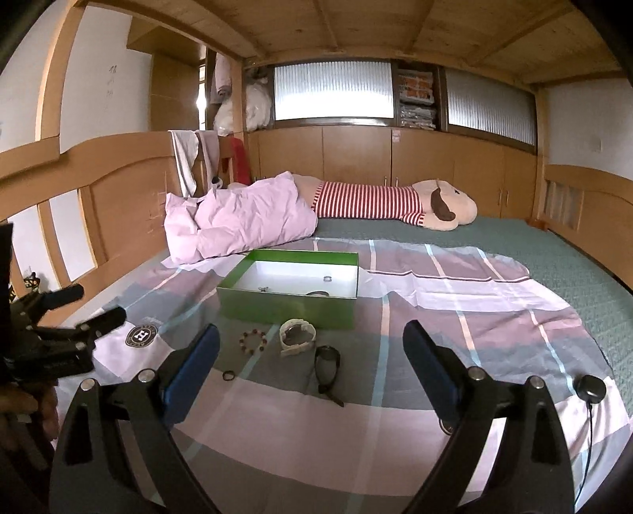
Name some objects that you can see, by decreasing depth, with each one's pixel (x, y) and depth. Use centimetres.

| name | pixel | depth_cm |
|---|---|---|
| white plastic bag | [258, 105] | 119.8 |
| striped plush dog | [432, 204] | 99.2 |
| white cloth | [185, 143] | 79.5 |
| green box | [320, 288] | 57.5 |
| white wristwatch | [286, 350] | 37.8 |

